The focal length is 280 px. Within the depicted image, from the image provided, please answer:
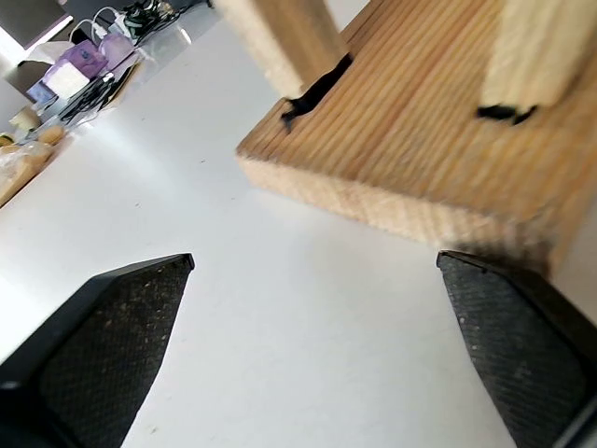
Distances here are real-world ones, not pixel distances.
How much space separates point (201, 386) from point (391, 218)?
101mm

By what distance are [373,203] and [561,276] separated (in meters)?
0.063

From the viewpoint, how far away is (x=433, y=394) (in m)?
0.079

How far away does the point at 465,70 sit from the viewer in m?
0.123

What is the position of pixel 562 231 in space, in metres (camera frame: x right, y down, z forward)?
(0.071, -0.003, 0.078)

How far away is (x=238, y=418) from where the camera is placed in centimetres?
9.8

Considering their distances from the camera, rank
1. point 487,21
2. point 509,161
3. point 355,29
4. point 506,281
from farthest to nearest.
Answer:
point 355,29, point 487,21, point 509,161, point 506,281

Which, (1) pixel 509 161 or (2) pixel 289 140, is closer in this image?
(1) pixel 509 161

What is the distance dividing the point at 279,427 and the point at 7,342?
23.0cm

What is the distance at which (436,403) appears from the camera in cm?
7.8

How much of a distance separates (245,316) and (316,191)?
6.6cm

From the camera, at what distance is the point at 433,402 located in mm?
78

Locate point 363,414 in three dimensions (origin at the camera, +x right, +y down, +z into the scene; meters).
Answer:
(0.017, 0.051, 0.083)

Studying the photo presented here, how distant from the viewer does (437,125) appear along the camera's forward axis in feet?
0.366

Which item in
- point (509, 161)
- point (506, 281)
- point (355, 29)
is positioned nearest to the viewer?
point (506, 281)

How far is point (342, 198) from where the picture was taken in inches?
4.91

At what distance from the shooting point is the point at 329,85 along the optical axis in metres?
0.164

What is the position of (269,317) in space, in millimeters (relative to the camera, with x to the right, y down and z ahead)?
(-15, 31, 117)

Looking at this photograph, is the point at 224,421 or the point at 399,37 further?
the point at 399,37

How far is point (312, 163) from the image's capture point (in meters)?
0.132

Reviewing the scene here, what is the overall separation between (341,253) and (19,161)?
55.5cm

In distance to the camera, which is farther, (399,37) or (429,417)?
(399,37)

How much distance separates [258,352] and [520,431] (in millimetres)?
82
